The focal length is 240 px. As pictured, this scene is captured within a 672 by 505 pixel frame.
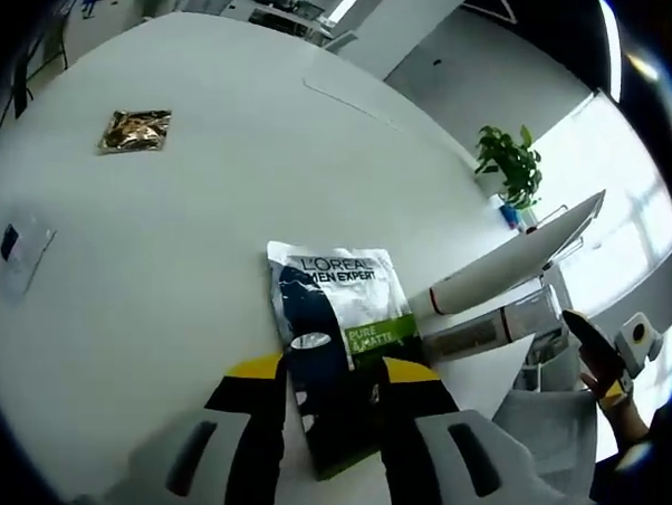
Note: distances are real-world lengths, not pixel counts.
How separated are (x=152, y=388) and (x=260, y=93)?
334 mm

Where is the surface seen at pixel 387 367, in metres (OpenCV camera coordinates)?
(0.023, 0.050, 0.093)

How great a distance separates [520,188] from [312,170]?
95.7 centimetres

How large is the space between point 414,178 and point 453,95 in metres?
3.111

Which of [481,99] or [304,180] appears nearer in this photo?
[304,180]

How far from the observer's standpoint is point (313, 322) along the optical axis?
0.467 feet

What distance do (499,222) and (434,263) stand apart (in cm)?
73.6

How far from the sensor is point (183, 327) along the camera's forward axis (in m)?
0.102

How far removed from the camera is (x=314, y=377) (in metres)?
0.126

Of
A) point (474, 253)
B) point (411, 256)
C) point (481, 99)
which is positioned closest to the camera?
point (411, 256)

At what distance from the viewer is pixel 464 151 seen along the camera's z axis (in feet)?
4.041

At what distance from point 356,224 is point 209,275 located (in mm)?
142

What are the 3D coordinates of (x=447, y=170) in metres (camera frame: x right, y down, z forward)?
(0.310, -0.229, 0.580)

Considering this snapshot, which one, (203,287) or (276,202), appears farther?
(276,202)

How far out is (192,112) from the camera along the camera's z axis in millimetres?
174

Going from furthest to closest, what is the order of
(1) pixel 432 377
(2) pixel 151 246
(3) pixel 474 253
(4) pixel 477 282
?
1. (3) pixel 474 253
2. (4) pixel 477 282
3. (2) pixel 151 246
4. (1) pixel 432 377

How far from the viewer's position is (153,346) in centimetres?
8.7

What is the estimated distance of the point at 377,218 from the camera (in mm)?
248

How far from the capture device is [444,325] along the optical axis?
22.7 cm

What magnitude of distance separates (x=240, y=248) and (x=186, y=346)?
71mm

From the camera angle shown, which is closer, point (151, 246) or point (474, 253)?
point (151, 246)

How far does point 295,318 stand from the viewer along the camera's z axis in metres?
0.137

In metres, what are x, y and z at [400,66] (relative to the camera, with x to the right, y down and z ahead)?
(1.089, -3.111, 2.944)
